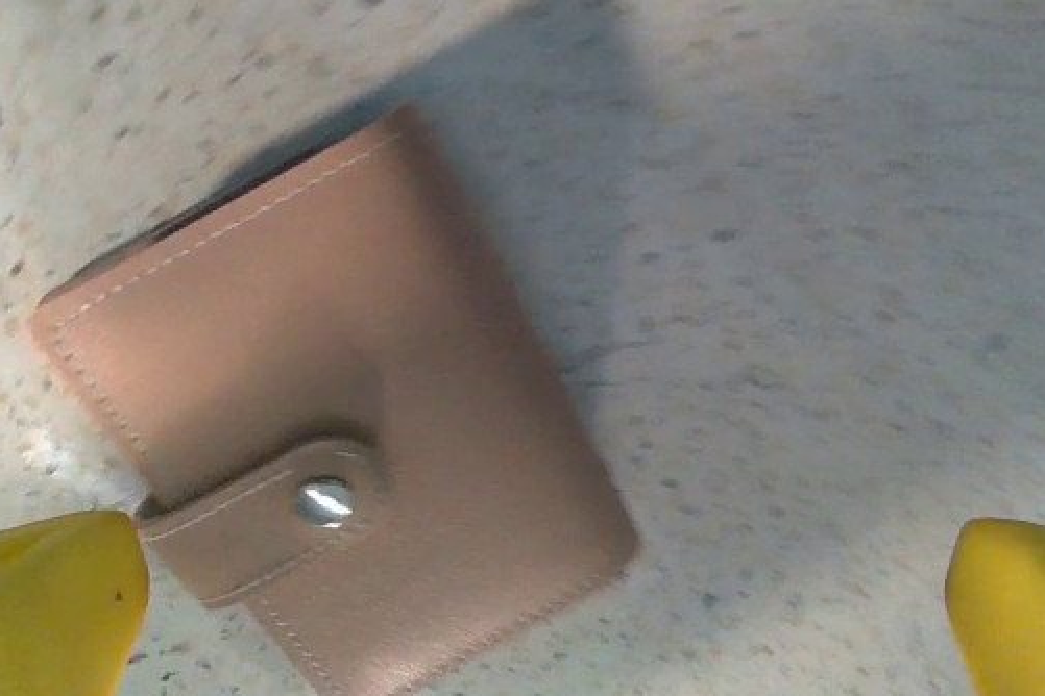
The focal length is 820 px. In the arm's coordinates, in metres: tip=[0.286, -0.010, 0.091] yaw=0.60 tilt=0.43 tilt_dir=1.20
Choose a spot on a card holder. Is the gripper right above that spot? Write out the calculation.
Card holder: pixel (334, 409)
Going straight down, the gripper lands at: (430, 381)
Offset right in the image ~ -0.017 m
Offset up in the image ~ -0.004 m
Image right, in the arm's axes = (cos(yaw), sin(yaw)) = (cos(0.60), sin(0.60)) = (0.825, 0.565)
Image up, in the arm's axes = (-sin(yaw), cos(yaw)) = (-0.565, 0.825)
Move = offset right * image right + offset up * image up = -0.017 * (0.825, 0.565) + (-0.004) * (-0.565, 0.825) = (-0.012, -0.013) m
Target = tip + move = (0.286, -0.010) + (-0.012, -0.013) = (0.274, -0.023) m
Distance to move = sqrt((-0.012)**2 + (-0.013)**2) = 0.018 m
Lined up (within 0.02 m)? 0.018 < 0.02, so yes
